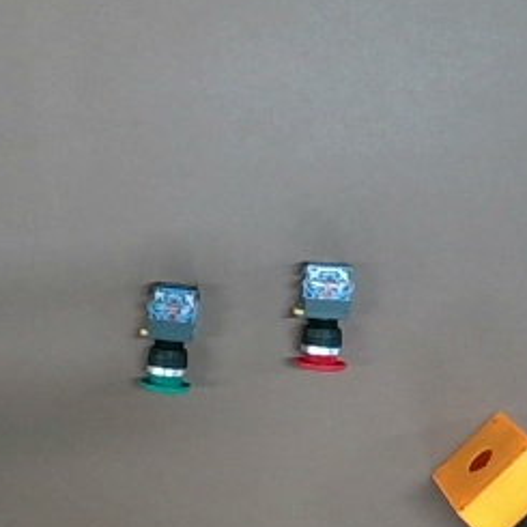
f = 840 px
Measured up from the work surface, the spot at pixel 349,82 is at 0 centimeters.
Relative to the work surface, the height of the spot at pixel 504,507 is 7 centimeters.
